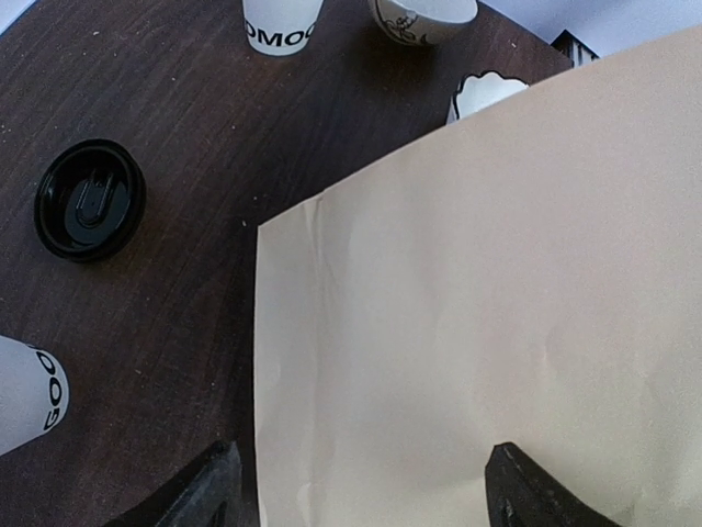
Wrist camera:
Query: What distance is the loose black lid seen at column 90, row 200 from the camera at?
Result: 21.9 cm
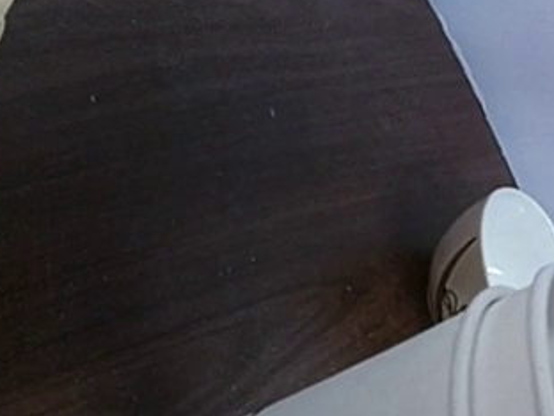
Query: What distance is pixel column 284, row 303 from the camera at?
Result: 29.0 cm
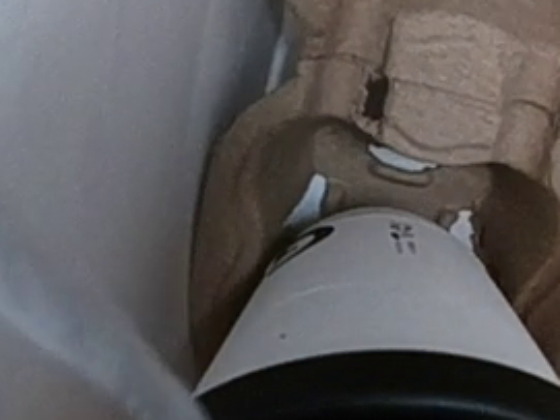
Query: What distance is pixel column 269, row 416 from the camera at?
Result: 7.5 cm
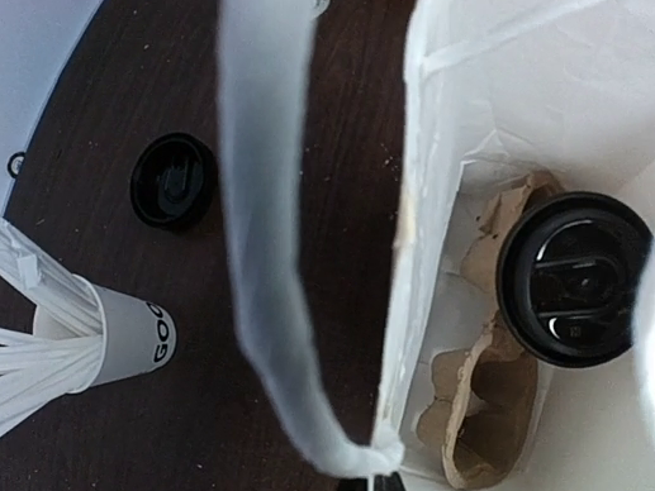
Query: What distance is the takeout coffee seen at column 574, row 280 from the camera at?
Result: 16.8 cm
